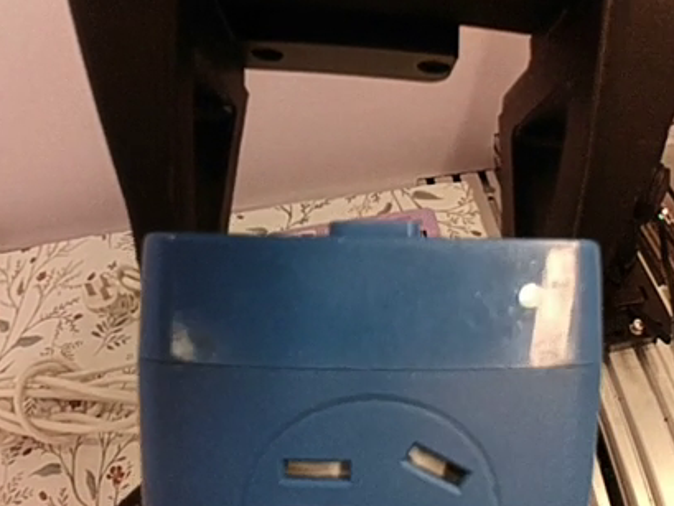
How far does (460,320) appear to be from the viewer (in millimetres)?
64

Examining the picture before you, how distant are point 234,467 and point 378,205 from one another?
51.9cm

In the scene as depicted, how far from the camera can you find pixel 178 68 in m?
0.080

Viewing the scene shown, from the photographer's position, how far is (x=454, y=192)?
570mm

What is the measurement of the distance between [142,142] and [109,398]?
0.416 metres

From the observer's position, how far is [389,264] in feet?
0.213

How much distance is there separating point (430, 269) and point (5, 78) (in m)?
0.662

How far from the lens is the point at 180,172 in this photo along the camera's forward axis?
0.277ft

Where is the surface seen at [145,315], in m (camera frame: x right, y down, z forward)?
(-0.024, 0.008, 0.067)

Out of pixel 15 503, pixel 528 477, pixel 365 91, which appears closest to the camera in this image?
pixel 528 477

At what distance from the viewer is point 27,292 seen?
0.565 metres

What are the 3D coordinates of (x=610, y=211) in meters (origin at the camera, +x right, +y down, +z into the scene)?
(0.045, -0.006, 0.084)

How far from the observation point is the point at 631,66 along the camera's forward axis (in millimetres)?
75

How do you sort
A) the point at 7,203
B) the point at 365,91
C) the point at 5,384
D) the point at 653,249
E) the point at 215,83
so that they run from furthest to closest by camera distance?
the point at 7,203, the point at 365,91, the point at 653,249, the point at 5,384, the point at 215,83

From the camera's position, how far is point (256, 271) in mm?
65

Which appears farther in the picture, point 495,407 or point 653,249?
point 653,249

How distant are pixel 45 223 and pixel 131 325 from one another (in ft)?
0.996

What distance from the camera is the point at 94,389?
43.9cm

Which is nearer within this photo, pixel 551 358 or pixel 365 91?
pixel 551 358

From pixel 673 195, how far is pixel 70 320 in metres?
0.623

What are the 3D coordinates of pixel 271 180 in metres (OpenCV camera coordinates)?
(-0.079, -0.086, 0.662)

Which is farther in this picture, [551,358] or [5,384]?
[5,384]

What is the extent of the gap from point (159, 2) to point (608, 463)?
393 millimetres
